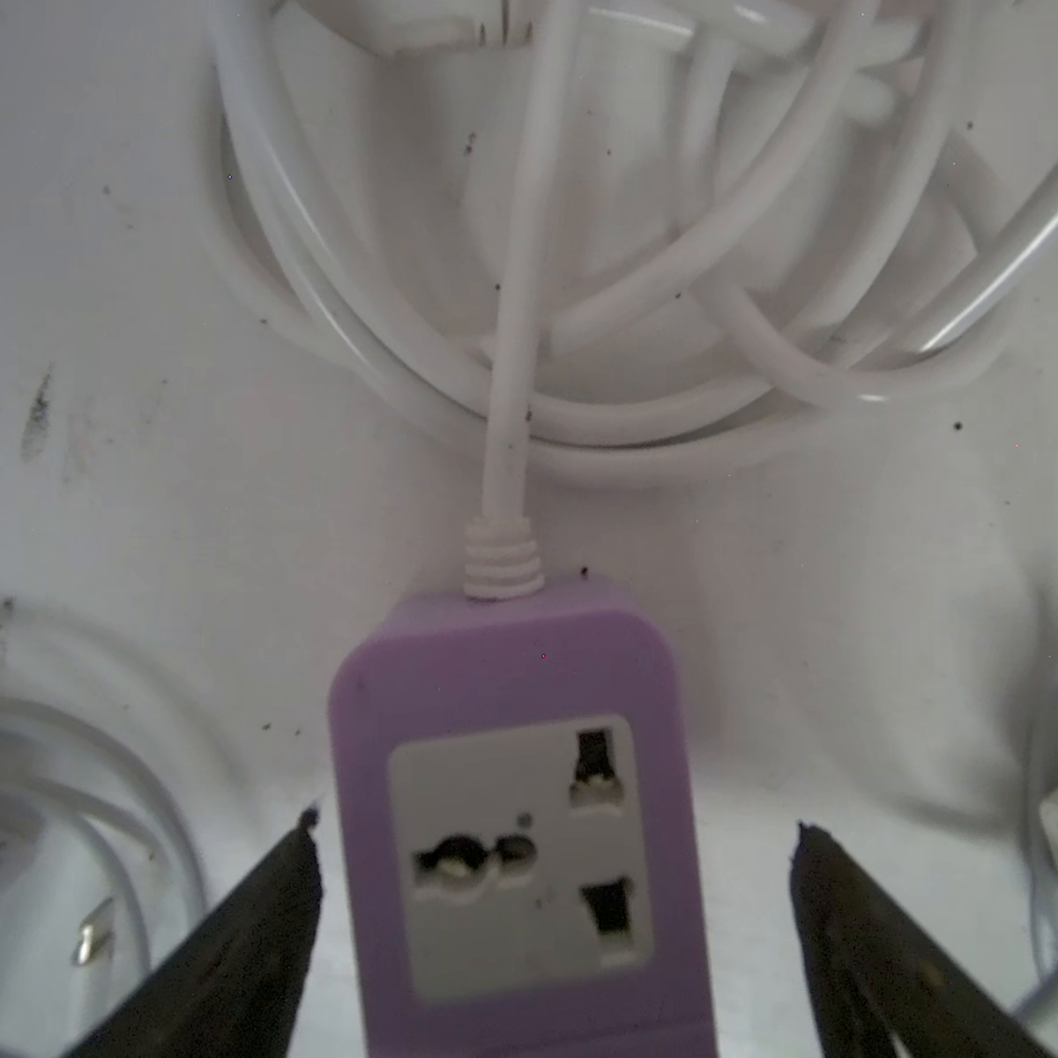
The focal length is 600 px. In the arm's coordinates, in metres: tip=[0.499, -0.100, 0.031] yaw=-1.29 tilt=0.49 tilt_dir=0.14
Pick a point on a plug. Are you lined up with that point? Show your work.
Plug: at (515, 806)
Going straight down, the gripper lands at: (545, 859)
Error right in the picture ≈ -0.005 m
Error up in the picture ≈ 0.013 m
Picture right, in the arm's axes = (cos(yaw), sin(yaw)) = (cos(-1.29), sin(-1.29)) = (0.277, -0.961)
Picture up, in the arm's axes = (-sin(yaw), cos(yaw)) = (0.961, 0.277)
Move = error right × picture right + error up × picture up = -0.005 × (0.277, -0.961) + 0.013 × (0.961, 0.277) = (0.011, 0.008) m
Target = tip + move = (0.499, -0.100) + (0.011, 0.008) = (0.510, -0.092) m
Distance to move = √(0.011² + 0.008²) = 0.014 m
Lined up (within 0.02 m)? 0.014 < 0.02, so yes
